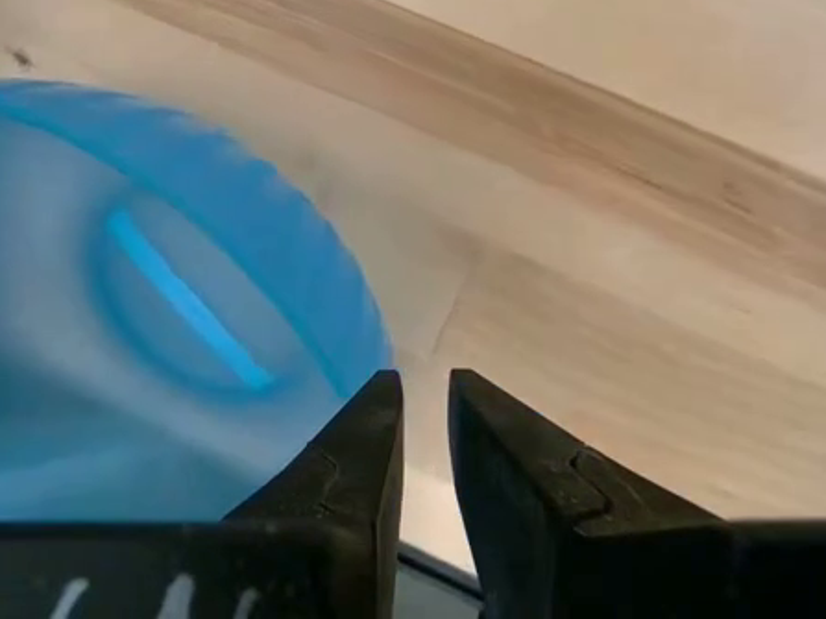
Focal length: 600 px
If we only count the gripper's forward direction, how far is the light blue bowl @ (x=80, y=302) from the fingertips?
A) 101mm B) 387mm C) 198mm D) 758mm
A
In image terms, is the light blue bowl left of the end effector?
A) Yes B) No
A
